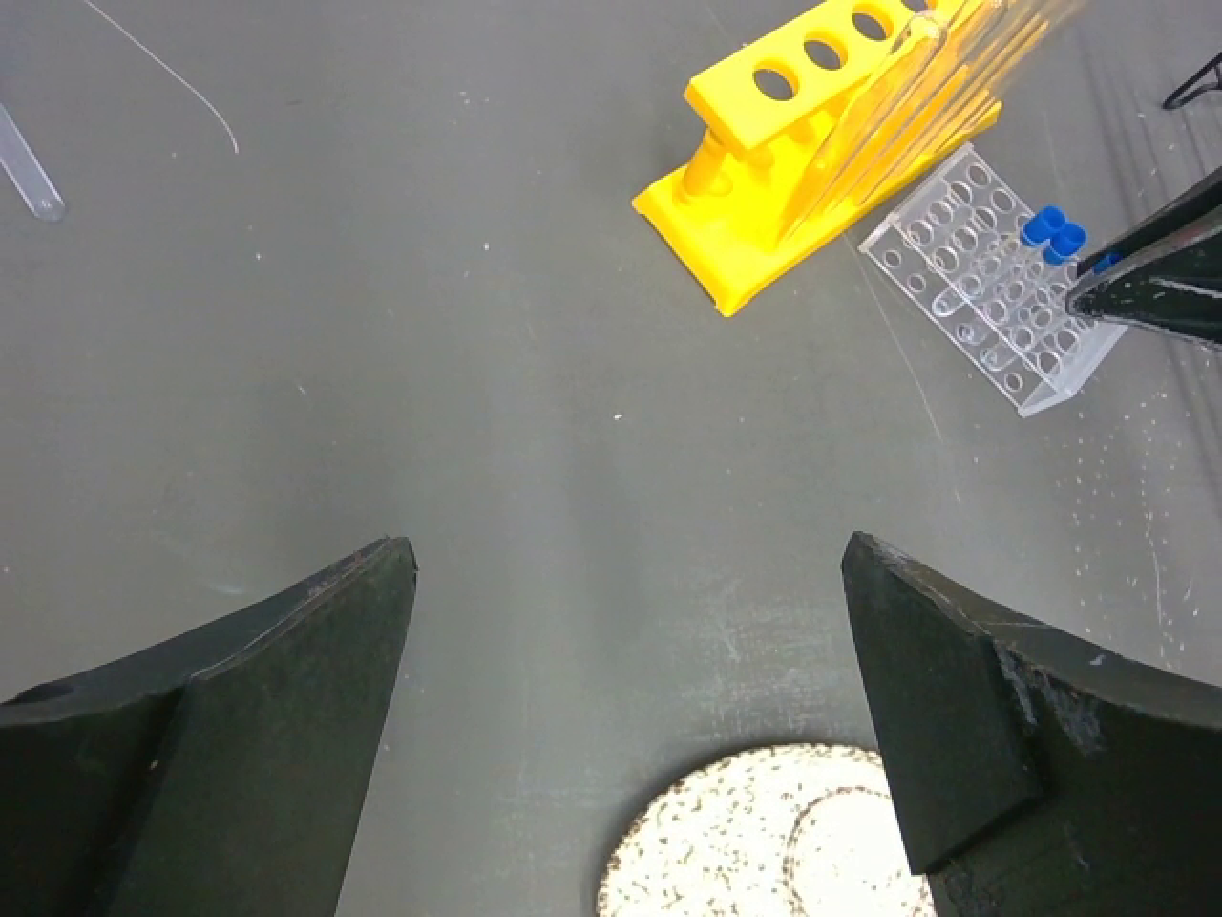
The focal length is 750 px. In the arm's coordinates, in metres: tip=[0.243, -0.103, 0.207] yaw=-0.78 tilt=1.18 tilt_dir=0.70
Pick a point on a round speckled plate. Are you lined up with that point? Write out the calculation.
Round speckled plate: at (783, 830)
Where the gripper would land if lowered vertically: (532, 630)
Error right in the image ≈ 0.112 m
Error up in the image ≈ -0.083 m
Image right, in the arm's axes = (cos(yaw), sin(yaw)) = (cos(-0.78), sin(-0.78)) = (0.711, -0.703)
Image up, in the arm's axes = (-sin(yaw), cos(yaw)) = (0.703, 0.711)
Move = error right × image right + error up × image up = 0.112 × (0.711, -0.703) + (-0.083) × (0.703, 0.711) = (0.021, -0.138) m
Goal = tip + move = (0.243, -0.103) + (0.021, -0.138) = (0.264, -0.241) m
Length of the move = √(0.021² + (-0.138)²) = 0.140 m
Lined up (within 0.02 m)? 0.140 ≥ 0.02, so no
